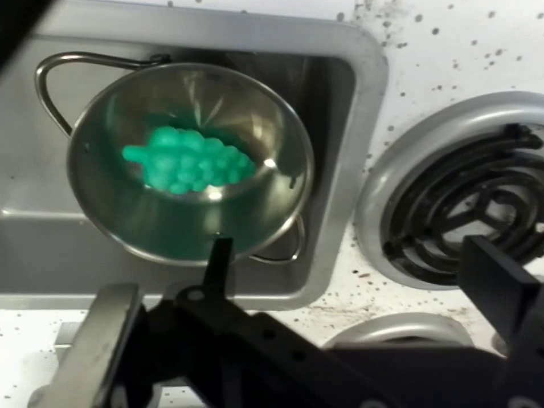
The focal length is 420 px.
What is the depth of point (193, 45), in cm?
17.9
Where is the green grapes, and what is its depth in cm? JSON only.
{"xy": [189, 160], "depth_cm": 22.0}
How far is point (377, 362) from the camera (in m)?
0.091
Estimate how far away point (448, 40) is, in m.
0.191
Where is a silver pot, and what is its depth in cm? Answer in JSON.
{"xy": [180, 233], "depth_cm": 24.4}
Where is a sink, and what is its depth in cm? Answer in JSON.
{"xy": [45, 254], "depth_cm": 29.3}
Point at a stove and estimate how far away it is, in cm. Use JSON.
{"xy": [476, 211], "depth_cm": 23.9}
